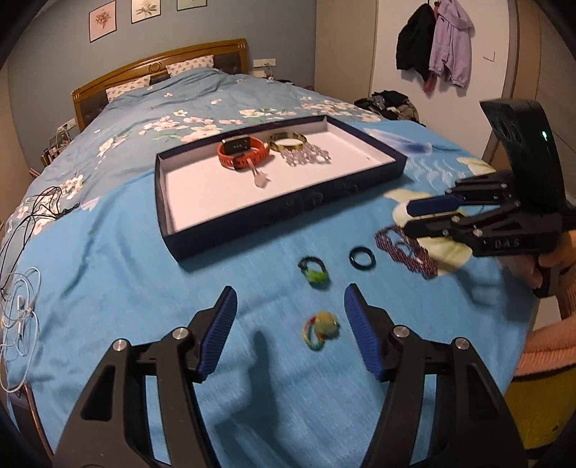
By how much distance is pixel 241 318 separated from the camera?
0.468ft

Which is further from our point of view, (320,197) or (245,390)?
(320,197)

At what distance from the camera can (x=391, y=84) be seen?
1.434m

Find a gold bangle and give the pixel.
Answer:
(288,141)

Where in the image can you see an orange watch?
(243, 153)

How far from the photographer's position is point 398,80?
1355mm

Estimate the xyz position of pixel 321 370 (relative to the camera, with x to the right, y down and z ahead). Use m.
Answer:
(0.019, 0.086, 0.118)

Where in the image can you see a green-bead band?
(314, 271)

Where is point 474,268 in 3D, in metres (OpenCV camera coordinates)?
(0.188, 0.037, 0.166)

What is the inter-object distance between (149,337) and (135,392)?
3.59 inches

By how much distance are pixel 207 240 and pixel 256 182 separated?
0.100 meters

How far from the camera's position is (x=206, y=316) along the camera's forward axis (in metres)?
0.087

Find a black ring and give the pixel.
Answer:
(362, 257)

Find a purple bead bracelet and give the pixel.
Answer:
(406, 253)

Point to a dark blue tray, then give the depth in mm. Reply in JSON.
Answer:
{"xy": [252, 219], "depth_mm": 188}

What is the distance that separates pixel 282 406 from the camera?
101 mm

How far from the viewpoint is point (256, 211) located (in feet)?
0.604

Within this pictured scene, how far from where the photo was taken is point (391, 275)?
0.167 metres

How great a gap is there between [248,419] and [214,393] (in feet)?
0.086

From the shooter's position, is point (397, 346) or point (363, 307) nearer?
point (397, 346)

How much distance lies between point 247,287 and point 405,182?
0.242 m

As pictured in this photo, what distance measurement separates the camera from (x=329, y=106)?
0.831m

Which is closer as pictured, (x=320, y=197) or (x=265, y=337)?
(x=265, y=337)
